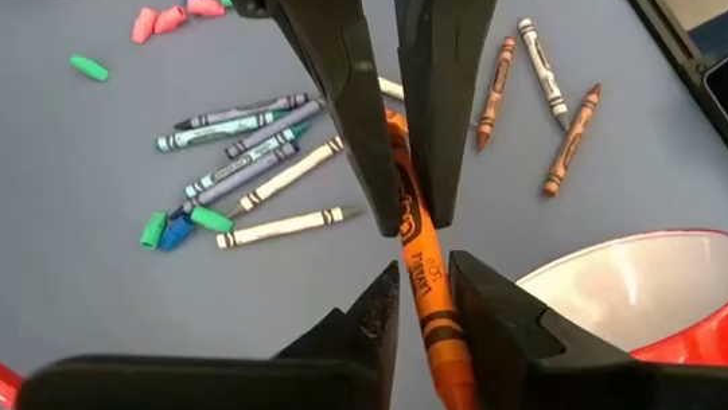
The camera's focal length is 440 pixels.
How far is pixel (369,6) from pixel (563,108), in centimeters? 15.8 cm
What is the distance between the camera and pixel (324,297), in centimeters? 25.9 cm
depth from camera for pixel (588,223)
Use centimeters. 26.9 cm
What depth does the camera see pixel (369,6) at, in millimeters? 321 mm
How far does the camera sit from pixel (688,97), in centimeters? 29.4 cm
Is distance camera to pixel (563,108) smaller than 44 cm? yep
